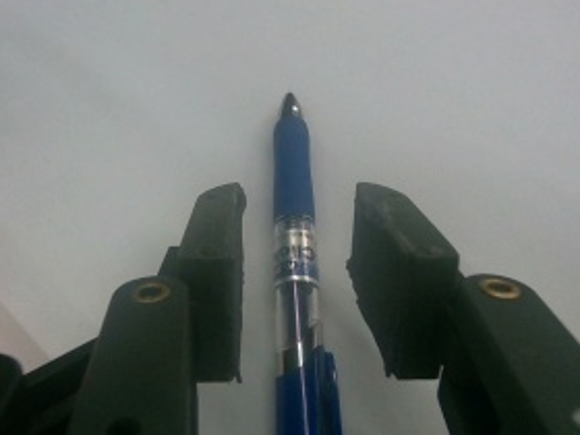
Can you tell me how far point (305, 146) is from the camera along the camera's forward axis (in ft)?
0.456

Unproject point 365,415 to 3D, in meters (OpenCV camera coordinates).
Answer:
(0.017, 0.046, 0.105)

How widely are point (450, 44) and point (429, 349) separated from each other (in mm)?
155

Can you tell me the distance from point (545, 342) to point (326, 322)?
62mm

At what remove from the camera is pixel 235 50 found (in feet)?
0.589

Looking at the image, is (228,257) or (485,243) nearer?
(228,257)

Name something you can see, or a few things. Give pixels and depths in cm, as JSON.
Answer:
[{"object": "white table", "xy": [500, 92], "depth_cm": 17.7}, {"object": "slim blue plastic pen", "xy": [295, 185], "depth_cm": 12.9}]

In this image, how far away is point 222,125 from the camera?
0.508ft

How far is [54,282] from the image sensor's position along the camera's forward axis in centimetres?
11.6

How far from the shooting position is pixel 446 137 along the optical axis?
16.0 cm

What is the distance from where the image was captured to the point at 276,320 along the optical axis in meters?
0.111

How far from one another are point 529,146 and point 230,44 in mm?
118

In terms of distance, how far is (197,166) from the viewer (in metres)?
0.143

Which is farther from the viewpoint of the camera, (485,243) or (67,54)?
(67,54)

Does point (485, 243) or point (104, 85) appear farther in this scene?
point (104, 85)

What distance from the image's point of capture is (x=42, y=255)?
120mm

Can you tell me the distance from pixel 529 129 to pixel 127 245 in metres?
0.143

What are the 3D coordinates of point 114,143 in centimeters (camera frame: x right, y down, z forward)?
(-5.8, -2.4, 14.6)
